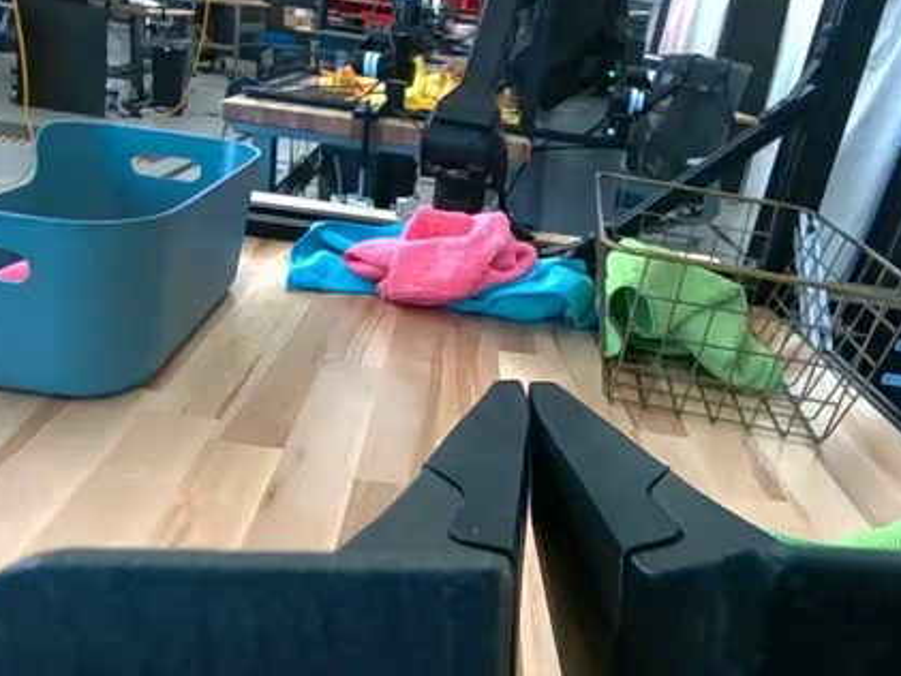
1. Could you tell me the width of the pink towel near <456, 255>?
13.6 cm
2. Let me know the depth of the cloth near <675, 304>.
55.2 cm
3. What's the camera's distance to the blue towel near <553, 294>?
62.2 cm
